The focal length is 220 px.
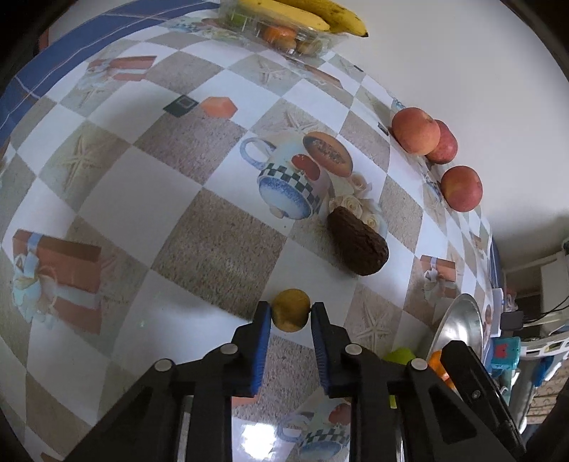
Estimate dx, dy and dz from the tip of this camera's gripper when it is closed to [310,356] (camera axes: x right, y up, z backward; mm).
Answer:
(15, -36, 0)

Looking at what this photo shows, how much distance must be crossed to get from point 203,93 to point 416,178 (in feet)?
0.835

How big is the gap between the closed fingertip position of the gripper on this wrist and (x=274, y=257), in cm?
3.1

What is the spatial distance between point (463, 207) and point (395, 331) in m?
0.240

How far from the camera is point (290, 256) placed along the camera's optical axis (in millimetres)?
141

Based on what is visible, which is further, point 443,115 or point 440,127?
point 443,115

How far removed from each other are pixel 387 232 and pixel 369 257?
6.4cm

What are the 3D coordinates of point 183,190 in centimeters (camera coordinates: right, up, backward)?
(-6.4, 3.6, -12.0)

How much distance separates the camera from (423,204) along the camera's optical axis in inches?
8.68

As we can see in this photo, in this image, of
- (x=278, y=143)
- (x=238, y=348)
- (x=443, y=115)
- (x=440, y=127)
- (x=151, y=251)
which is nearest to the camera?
(x=238, y=348)

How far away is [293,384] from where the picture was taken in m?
0.121

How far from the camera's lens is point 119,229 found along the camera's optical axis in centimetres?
9.8

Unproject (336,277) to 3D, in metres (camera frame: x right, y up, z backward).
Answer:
(0.034, -0.020, -0.153)

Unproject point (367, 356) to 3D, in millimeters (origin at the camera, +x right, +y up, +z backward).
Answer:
(30, -40, -71)

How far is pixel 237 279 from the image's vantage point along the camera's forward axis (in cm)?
12.3

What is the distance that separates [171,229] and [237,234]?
0.040m

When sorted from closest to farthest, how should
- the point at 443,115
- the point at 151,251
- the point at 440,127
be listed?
the point at 151,251 → the point at 440,127 → the point at 443,115

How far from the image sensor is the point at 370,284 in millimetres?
165

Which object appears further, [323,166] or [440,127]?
[440,127]

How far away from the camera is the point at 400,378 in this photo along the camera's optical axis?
0.204ft

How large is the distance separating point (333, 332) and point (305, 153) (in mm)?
137

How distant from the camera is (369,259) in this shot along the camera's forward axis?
0.139 metres

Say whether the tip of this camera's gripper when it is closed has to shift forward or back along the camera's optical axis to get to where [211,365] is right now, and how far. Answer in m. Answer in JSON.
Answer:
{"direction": "back", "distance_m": 0.064}

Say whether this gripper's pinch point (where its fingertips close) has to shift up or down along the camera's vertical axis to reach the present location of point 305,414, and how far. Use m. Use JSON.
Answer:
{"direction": "down", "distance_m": 0.077}

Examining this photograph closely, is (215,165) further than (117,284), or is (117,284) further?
(215,165)

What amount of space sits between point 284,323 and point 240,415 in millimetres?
66

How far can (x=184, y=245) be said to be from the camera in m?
0.114
